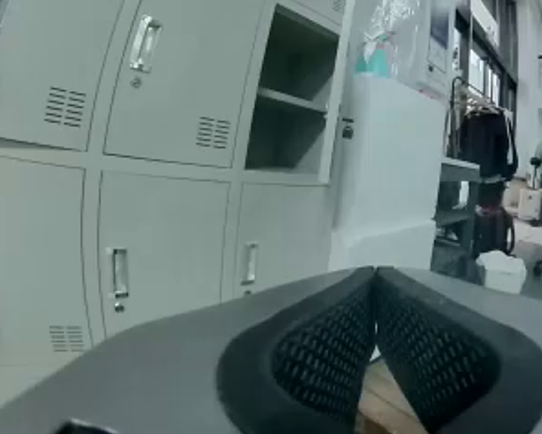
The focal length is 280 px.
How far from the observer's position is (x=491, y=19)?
3.075 m

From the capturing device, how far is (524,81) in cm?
423.0

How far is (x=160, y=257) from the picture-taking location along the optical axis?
654mm

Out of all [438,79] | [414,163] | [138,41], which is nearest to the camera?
[138,41]

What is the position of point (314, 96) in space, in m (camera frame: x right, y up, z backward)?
(0.134, 0.420, -0.910)

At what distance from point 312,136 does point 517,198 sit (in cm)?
515.2

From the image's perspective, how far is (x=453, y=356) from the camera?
0.068 meters

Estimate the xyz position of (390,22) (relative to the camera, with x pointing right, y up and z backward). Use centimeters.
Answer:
(45.1, 79.1, -87.1)

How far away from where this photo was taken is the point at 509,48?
3.843m

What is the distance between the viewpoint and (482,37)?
2667 mm

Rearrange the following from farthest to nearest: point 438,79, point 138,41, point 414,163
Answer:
1. point 438,79
2. point 414,163
3. point 138,41

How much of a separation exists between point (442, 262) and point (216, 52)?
5.810 ft

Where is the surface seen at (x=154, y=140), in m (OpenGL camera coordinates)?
(-0.245, 0.145, -0.577)

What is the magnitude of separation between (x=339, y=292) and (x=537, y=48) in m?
9.176

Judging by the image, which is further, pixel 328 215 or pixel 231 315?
pixel 328 215

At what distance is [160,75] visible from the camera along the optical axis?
53.8 cm

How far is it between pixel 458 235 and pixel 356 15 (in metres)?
1.879

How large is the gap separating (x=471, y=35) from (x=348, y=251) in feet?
12.415

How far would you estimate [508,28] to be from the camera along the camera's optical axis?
3.650 meters

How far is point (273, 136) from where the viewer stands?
1.078 meters

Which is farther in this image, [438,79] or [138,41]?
[438,79]

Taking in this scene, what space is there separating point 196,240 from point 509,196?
552.8 cm

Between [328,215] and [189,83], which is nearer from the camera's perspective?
[189,83]
